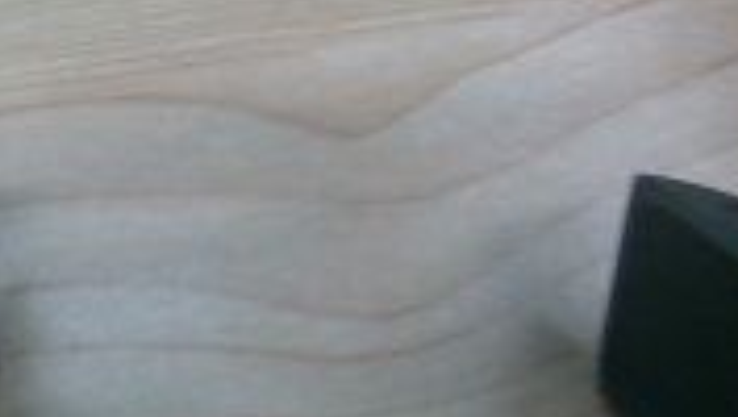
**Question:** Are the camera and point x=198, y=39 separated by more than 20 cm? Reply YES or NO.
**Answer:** NO.

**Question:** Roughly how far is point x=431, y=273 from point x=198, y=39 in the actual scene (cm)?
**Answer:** Best guess: 4.5 cm.

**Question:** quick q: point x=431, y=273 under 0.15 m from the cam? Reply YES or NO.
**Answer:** YES.

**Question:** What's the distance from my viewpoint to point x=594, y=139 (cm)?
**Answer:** Roughly 12.4 cm from the viewpoint.

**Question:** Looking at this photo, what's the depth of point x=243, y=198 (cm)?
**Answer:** 11.2 cm or so.

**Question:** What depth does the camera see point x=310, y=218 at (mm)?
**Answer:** 113 mm from the camera.

